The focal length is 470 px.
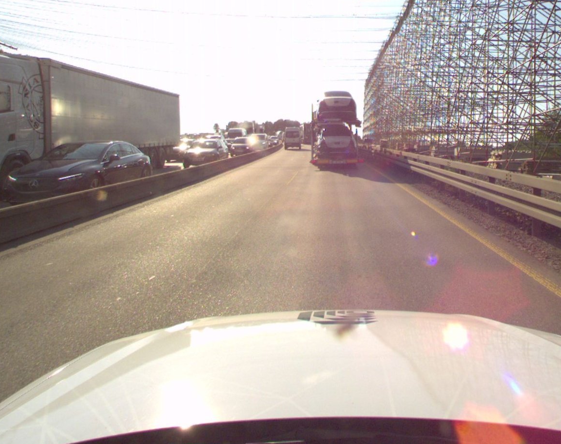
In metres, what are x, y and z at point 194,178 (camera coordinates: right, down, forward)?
(-2.95, -1.54, 17.00)

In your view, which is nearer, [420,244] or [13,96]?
[420,244]

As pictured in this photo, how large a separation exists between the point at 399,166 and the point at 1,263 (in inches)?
672

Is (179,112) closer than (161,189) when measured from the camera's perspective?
No

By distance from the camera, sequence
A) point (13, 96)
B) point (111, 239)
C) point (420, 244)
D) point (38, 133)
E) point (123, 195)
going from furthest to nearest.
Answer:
point (38, 133) > point (13, 96) > point (123, 195) > point (111, 239) > point (420, 244)

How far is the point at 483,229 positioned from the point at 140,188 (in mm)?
8732

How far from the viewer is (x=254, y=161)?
3011cm

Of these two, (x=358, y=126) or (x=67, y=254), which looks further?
(x=358, y=126)

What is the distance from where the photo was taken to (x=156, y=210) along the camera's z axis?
10.3 meters

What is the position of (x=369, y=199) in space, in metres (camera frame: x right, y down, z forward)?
(2.20, -0.53, 11.29)

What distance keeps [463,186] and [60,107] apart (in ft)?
40.9

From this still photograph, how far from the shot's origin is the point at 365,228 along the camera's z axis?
307 inches

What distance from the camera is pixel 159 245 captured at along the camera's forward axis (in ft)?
23.4

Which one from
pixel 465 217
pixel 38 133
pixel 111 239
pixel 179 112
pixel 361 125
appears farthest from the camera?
pixel 179 112

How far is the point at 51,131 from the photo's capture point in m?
14.8

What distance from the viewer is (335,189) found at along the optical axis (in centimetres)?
1360

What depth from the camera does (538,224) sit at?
273 inches

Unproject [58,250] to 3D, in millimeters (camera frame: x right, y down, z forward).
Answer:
(-3031, 329, 7067)

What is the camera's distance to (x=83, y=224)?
904 cm

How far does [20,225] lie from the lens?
804 centimetres

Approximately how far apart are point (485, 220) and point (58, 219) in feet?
25.0

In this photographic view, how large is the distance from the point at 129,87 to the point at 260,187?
9409 millimetres

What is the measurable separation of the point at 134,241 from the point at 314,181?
372 inches
